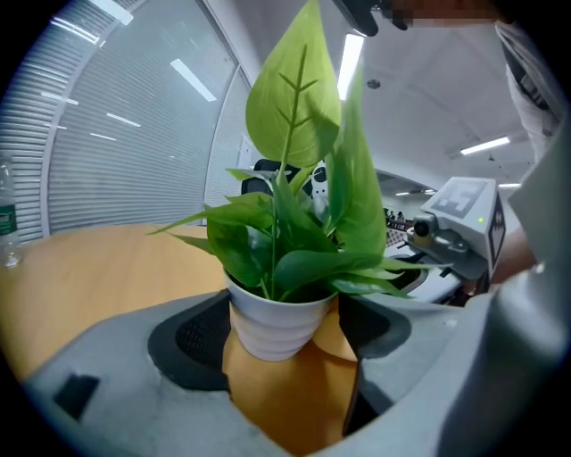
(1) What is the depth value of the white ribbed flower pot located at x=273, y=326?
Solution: Estimated at 6.8 cm.
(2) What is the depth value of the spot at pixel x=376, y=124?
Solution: Estimated at 237.7 cm.
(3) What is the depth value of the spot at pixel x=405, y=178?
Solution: Estimated at 273.8 cm.
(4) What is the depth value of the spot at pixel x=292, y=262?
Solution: Estimated at 7.0 cm.
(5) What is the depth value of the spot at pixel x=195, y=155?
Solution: Estimated at 90.1 cm.
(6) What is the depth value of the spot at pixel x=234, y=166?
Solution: Estimated at 151.4 cm.
